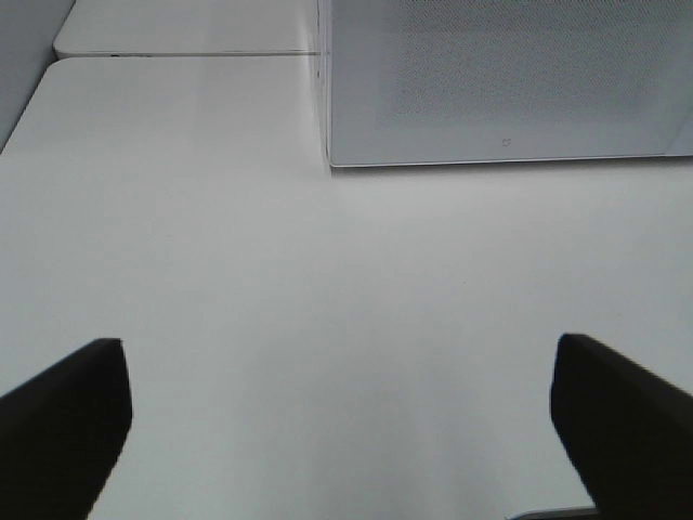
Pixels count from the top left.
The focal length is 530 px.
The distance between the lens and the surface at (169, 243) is 0.472 m.
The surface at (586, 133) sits 0.503 m from the camera.
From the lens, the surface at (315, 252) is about 0.466 m away.
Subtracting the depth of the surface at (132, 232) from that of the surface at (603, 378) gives -0.378 m.
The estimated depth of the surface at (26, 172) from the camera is 0.529 m.
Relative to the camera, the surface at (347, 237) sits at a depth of 0.478 m.
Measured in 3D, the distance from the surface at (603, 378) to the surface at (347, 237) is 0.380 m.
